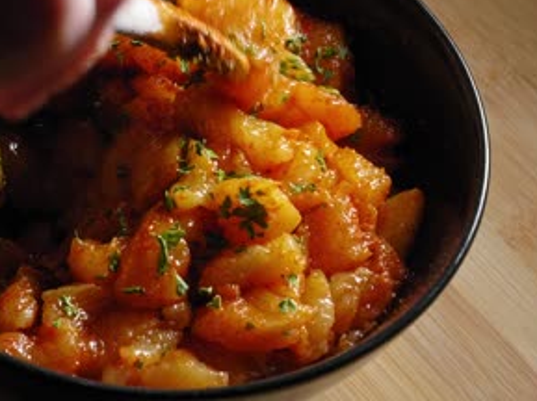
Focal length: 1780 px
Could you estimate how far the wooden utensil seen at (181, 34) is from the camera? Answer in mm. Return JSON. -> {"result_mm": 552}
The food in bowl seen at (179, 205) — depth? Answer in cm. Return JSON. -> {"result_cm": 54.9}
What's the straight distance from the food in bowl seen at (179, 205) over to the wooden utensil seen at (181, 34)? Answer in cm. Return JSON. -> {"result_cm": 5.3}
